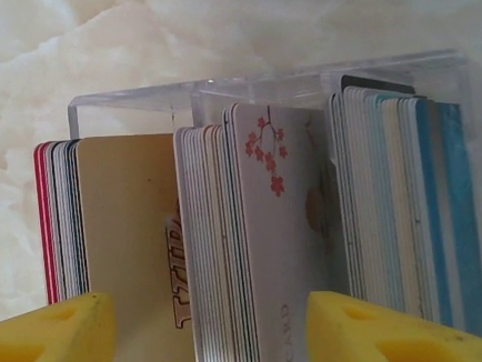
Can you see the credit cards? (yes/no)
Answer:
yes
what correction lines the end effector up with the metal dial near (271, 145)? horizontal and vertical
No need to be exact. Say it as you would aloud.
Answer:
not visible
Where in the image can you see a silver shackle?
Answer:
no silver shackle visible
